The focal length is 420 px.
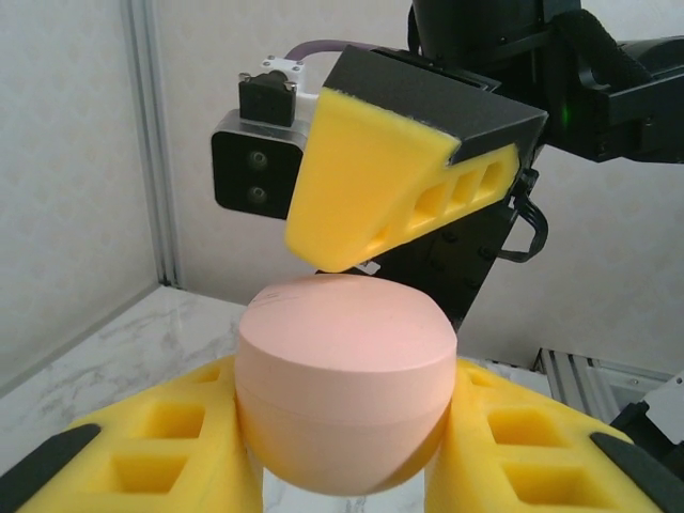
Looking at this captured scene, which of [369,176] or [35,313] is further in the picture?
[35,313]

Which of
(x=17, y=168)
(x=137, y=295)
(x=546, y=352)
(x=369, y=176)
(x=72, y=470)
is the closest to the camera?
(x=72, y=470)

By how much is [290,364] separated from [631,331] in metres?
0.767

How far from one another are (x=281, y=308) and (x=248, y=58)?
67.7 cm

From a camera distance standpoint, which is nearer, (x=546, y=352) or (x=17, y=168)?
(x=17, y=168)

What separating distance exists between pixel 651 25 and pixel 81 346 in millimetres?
898

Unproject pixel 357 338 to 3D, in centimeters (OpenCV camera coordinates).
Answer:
(0.3, 1.3, 6.7)

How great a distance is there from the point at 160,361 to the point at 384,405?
2.083ft

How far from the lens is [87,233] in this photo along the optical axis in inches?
26.12

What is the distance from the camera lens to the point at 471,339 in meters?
0.742

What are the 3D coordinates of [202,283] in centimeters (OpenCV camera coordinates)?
(-28.6, 5.8, 86.6)

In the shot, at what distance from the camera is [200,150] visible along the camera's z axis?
2.454ft

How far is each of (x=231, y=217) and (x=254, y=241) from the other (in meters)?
0.062

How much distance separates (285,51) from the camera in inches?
25.10

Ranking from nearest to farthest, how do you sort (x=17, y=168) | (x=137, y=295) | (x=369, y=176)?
1. (x=369, y=176)
2. (x=17, y=168)
3. (x=137, y=295)

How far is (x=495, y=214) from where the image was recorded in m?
0.143

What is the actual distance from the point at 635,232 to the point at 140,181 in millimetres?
814

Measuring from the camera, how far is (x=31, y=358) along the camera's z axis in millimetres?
607

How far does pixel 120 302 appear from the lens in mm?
760

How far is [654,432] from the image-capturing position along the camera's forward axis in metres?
0.358

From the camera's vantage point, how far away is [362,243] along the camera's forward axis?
8.7 centimetres

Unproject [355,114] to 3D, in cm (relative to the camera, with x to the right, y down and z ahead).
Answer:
(0.3, -3.0, 8.8)
